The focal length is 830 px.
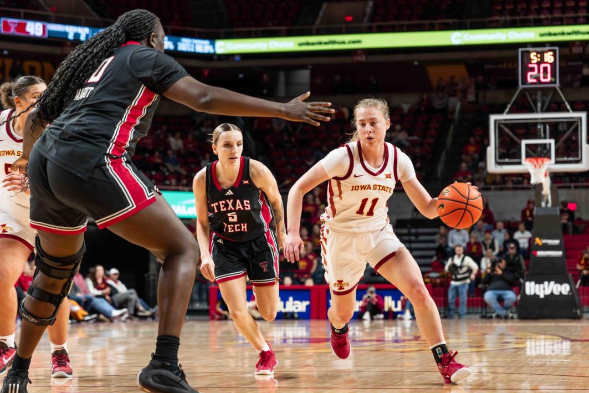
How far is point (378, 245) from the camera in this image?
19.5ft

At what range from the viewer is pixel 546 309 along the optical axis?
15.3 meters

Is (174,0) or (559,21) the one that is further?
(174,0)

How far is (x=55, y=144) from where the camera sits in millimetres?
4085

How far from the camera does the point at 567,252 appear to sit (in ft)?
69.5

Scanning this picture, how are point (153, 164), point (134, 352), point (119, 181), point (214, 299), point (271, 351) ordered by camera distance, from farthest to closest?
point (153, 164) → point (214, 299) → point (134, 352) → point (271, 351) → point (119, 181)

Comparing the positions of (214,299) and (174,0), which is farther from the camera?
(174,0)

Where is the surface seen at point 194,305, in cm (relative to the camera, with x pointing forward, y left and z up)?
(1937, 231, -253)

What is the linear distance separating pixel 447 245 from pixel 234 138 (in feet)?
49.4

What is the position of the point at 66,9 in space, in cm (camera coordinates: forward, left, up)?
(2693, 735, 603)

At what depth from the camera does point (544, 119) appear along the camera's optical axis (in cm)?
1777

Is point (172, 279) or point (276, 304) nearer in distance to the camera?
point (172, 279)

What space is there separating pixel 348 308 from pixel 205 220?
1279 mm

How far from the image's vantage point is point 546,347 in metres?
8.35

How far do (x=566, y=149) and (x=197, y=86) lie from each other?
14896mm

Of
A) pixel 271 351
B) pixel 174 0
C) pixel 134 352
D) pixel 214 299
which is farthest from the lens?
pixel 174 0

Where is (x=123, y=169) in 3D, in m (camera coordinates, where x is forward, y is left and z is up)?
(4.09, 0.84, 0.13)

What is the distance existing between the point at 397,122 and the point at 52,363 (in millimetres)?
21845

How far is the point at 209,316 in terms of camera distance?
18646 millimetres

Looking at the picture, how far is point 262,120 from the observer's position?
27.6 metres

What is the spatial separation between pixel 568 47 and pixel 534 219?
10292mm

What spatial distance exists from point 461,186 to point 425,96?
71.7ft

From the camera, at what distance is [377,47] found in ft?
82.9
